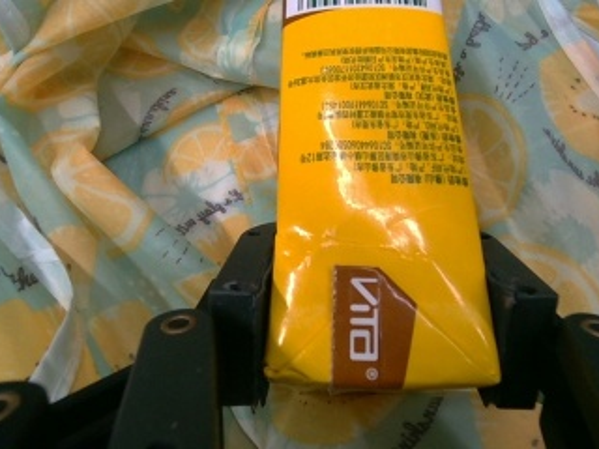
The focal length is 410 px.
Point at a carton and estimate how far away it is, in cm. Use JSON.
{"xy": [377, 188], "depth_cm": 6.7}
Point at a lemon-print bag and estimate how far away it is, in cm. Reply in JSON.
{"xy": [68, 169], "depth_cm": 10.7}
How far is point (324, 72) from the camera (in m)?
0.076
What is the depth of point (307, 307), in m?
0.061
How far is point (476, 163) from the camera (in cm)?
13.8
